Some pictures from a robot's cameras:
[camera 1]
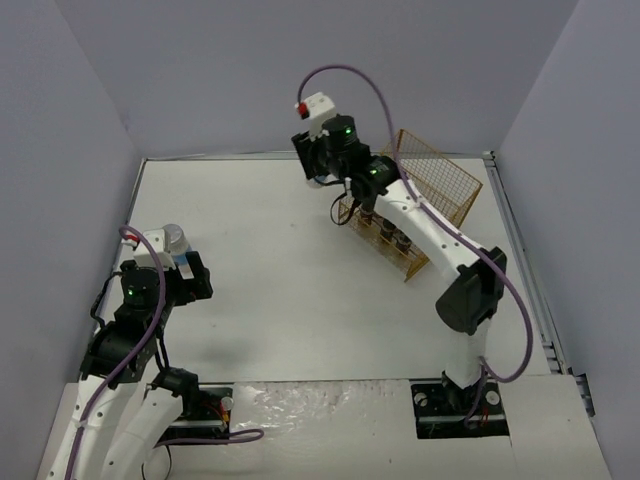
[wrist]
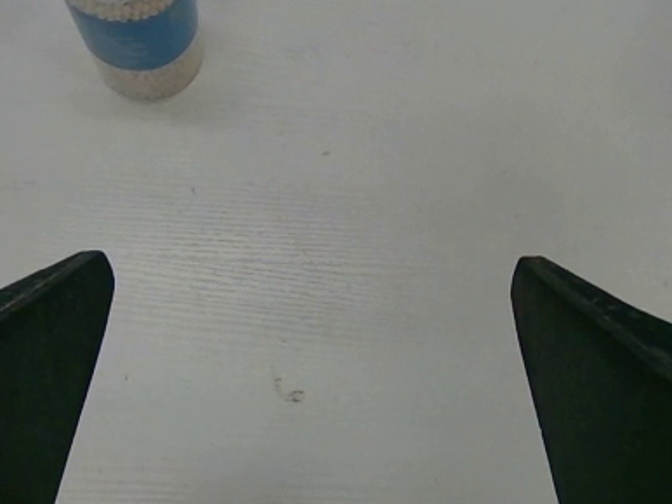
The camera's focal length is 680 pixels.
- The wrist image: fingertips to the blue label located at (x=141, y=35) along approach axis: 0.161 meters
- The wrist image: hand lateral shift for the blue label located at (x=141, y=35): left 0.082 meters
